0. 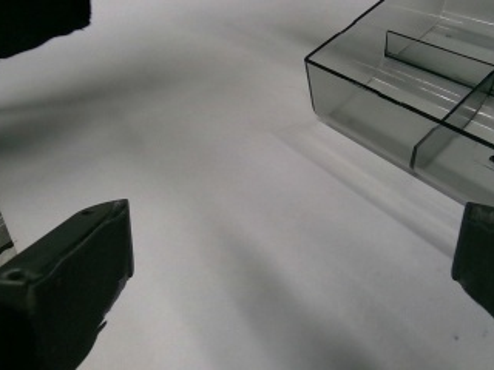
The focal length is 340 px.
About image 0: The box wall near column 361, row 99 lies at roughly 0.141 m from the camera.
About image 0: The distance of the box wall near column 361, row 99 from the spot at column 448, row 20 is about 0.123 m.
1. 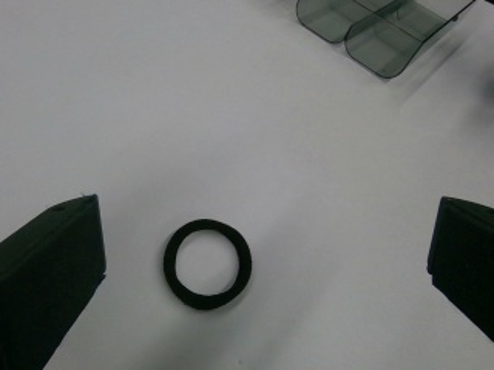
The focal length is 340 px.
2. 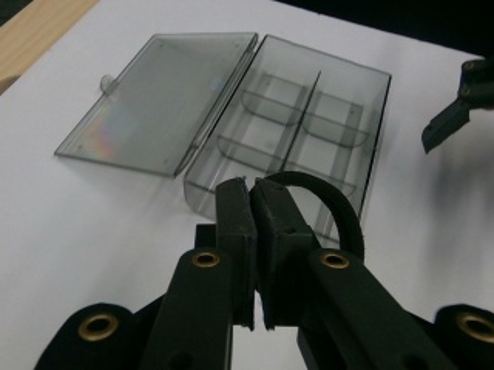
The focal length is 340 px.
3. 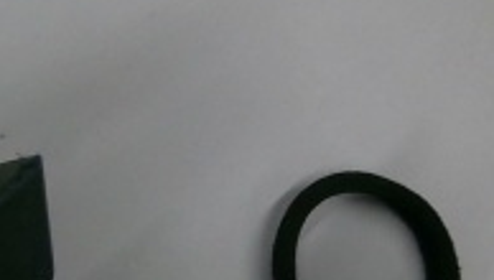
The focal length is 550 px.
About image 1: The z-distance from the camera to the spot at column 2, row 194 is 0.175 m.
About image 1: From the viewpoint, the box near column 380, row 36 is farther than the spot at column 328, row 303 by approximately 0.118 m.
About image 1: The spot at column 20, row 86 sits 0.216 m from the camera.
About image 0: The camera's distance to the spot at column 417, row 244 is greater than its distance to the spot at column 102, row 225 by 0.069 m.
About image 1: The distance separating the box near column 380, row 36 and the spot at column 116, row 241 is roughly 0.282 m.
